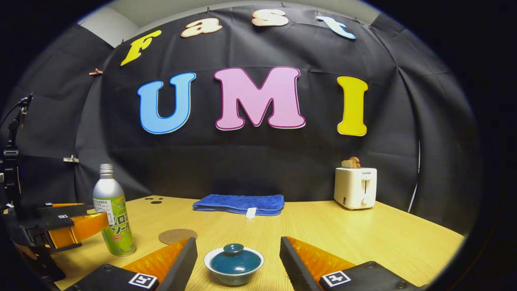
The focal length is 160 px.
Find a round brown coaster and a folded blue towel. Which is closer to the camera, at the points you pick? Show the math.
Round brown coaster: pixel (177, 235), depth: about 36.3 cm
Folded blue towel: pixel (239, 204), depth: about 64.2 cm
Compare the depths: 36.3 < 64.2
Closer to the camera: round brown coaster
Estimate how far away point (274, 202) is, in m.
0.616
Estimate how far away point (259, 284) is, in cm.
18.4
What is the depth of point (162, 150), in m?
0.756
